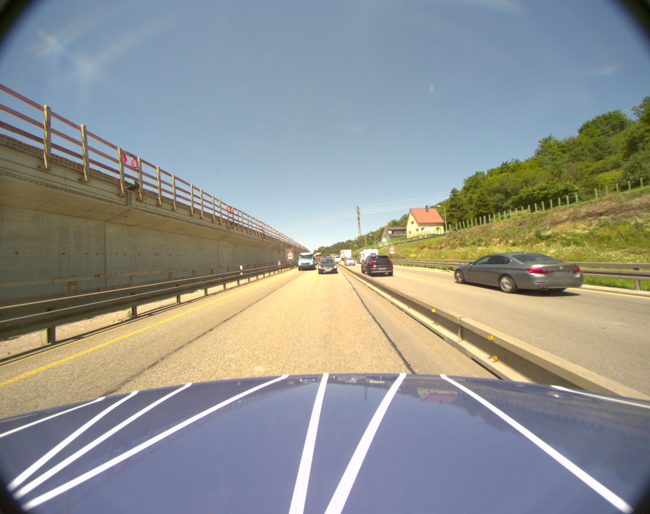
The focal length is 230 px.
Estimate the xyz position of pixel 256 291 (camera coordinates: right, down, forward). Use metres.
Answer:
(-3.67, 1.71, 12.10)

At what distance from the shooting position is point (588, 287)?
588 centimetres

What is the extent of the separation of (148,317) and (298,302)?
481 cm

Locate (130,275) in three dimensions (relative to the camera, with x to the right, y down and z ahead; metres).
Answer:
(-7.79, 0.62, 9.10)

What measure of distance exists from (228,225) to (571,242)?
26794 millimetres

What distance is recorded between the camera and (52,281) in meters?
7.72

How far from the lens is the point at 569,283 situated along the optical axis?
20.0ft

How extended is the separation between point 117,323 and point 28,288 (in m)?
2.14

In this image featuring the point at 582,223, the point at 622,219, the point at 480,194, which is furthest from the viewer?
the point at 480,194

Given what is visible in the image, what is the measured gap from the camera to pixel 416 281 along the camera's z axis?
1334 centimetres

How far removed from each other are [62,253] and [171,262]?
18.3 ft

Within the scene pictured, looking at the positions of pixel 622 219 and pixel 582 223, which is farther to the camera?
pixel 582 223

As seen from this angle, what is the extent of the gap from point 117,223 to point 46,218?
7.76 ft

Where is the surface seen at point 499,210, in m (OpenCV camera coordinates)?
(42.09, -11.93, 55.41)

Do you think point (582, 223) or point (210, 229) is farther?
point (582, 223)

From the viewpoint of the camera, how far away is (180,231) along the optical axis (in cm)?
1390

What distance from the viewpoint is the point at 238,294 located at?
37.5 feet

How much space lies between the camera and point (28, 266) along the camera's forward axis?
7.13 meters

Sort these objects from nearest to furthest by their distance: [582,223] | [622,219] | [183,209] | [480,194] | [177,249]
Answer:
[183,209], [177,249], [622,219], [582,223], [480,194]

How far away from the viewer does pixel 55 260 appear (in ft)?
25.7

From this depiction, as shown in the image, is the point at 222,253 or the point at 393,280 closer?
the point at 393,280

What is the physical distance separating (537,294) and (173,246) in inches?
681

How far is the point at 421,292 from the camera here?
9847 millimetres
